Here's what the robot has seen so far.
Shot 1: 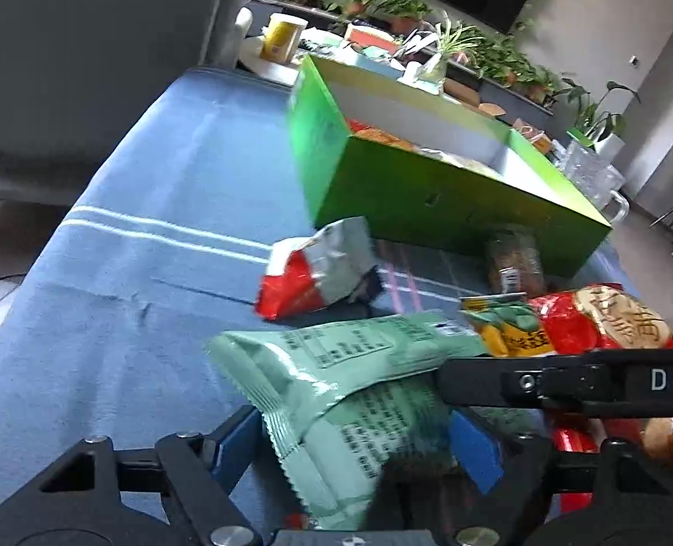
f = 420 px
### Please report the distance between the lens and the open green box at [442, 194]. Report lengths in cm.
26.3 cm from the camera.

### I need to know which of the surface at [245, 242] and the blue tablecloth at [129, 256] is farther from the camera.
the surface at [245, 242]

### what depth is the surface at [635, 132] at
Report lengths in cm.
Roughly 321.8 cm.

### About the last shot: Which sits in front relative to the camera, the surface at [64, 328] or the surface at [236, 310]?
The surface at [64, 328] sits closer.

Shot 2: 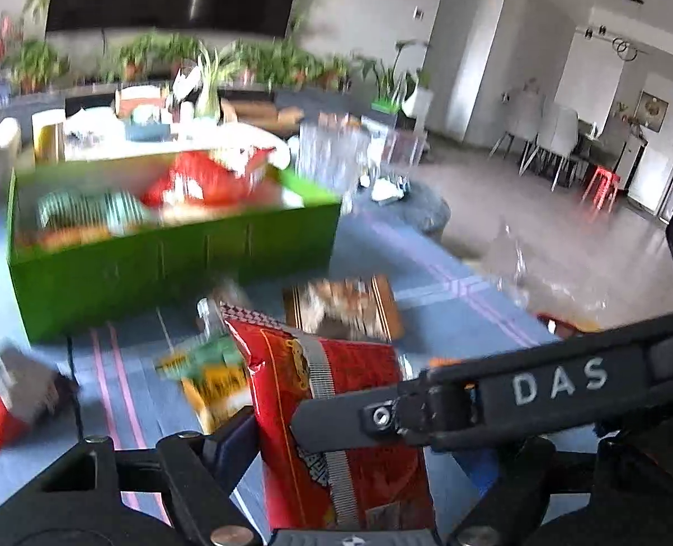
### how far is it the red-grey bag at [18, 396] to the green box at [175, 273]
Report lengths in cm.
Best guess: 14.3 cm.

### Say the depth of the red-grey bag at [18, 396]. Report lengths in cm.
Its depth is about 16.4 cm.

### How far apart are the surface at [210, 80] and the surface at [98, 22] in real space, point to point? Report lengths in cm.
Just about 135.5 cm.

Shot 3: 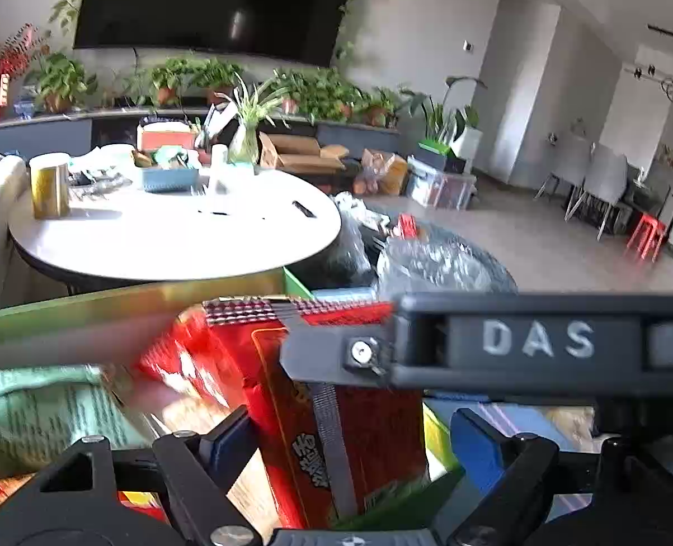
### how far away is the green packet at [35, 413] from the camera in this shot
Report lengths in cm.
Looks like 16.9 cm.

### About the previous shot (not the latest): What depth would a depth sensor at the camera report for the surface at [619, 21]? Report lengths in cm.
358.2 cm or so.

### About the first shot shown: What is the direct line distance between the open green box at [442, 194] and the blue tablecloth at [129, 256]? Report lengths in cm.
Somewhere around 18.9 cm.

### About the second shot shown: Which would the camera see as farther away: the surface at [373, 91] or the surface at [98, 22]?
It would be the surface at [373, 91].

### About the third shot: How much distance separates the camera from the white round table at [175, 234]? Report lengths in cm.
Maybe 68.6 cm.

